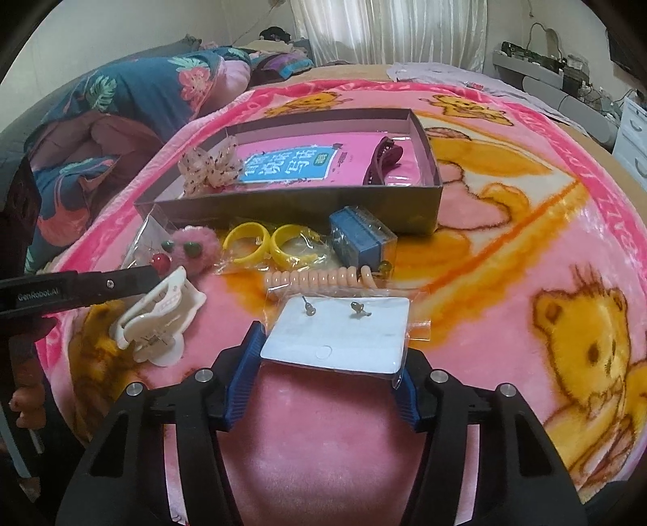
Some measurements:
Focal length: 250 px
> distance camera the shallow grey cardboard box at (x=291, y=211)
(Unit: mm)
174
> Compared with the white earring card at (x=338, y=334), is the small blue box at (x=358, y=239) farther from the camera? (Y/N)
Y
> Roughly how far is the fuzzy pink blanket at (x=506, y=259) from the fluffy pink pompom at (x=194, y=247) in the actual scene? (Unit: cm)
22.1
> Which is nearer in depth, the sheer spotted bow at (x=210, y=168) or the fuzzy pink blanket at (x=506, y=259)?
fuzzy pink blanket
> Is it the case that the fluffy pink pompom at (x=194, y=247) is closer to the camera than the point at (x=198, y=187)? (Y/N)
Y
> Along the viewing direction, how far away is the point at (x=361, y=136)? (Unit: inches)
12.0
